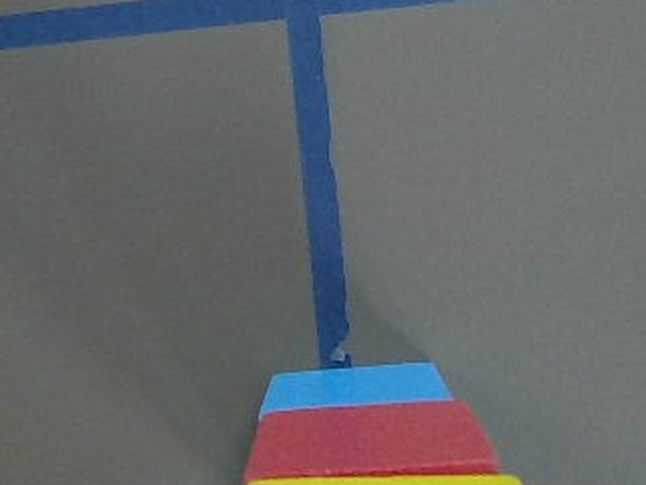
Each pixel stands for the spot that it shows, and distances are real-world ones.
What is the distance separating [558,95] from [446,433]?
117mm

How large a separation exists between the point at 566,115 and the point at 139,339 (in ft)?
0.469

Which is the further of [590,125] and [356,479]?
[590,125]

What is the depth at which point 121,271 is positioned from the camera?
27.9 cm

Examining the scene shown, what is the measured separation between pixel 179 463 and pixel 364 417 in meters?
0.088

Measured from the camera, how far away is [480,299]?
277mm

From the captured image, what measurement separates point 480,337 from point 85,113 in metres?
0.135

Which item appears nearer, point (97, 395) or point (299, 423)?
point (299, 423)

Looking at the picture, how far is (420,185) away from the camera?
0.275 meters

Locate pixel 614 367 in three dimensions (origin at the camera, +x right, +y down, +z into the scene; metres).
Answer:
(0.086, 0.037, 0.277)

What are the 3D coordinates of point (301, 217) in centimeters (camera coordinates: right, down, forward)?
(-0.6, -0.7, 27.6)

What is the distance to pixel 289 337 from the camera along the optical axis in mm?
279

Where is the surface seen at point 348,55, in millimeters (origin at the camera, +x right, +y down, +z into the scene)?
(7, -55, 272)

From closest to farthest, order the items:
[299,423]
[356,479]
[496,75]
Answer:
[356,479]
[299,423]
[496,75]

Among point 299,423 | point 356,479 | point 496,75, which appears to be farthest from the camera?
point 496,75

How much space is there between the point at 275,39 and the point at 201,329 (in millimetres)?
89

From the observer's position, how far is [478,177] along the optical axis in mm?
274

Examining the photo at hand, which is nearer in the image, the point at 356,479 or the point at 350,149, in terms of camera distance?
the point at 356,479

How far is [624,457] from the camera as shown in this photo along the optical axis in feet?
0.915

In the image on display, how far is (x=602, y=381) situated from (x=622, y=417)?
0.012 m

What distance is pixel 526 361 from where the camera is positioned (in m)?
0.278

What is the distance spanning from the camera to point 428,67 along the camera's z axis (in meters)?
0.272

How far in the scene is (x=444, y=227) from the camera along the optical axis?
0.904ft
